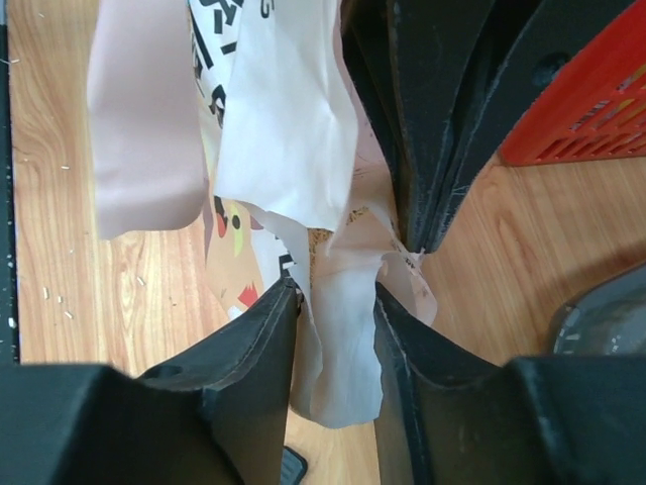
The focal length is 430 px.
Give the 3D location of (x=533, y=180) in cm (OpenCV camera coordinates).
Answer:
(16.8, -4.9, 34.0)

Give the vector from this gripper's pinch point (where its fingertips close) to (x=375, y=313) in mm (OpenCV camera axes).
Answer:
(18, 4, -19)

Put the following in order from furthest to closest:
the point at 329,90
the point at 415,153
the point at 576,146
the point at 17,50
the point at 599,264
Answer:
the point at 17,50 > the point at 599,264 > the point at 576,146 > the point at 415,153 > the point at 329,90

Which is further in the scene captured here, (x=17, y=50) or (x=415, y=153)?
(x=17, y=50)

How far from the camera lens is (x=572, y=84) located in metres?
0.224

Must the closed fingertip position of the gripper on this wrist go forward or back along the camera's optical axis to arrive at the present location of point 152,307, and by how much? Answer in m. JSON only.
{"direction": "forward", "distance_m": 0.159}

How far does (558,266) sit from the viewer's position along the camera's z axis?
1.052 ft

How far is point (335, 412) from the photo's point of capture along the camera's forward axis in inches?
5.19

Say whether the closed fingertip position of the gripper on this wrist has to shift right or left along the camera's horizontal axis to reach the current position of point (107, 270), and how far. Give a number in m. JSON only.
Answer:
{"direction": "left", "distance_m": 0.153}

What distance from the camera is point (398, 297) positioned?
5.76 inches

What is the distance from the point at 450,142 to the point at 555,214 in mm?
261

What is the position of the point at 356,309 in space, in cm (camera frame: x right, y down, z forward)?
(1.0, 2.0, 13.1)

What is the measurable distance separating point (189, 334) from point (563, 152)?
11.86 inches

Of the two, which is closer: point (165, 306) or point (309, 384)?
point (309, 384)

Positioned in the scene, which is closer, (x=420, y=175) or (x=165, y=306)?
(x=420, y=175)

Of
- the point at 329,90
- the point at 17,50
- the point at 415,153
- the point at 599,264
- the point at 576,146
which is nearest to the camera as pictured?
the point at 329,90

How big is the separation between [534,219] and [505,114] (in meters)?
0.253

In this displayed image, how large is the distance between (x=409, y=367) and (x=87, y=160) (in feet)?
1.116

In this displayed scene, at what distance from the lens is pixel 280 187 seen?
110 mm

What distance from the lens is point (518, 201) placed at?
334 millimetres

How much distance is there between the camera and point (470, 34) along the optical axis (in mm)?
85

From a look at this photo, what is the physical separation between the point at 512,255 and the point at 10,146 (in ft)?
1.303

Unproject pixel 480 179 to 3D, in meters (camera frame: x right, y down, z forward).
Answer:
(0.125, -0.050, 0.340)

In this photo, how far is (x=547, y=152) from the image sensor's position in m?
0.310

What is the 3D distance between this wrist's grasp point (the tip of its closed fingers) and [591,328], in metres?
0.179

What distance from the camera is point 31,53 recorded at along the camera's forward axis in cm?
36.5
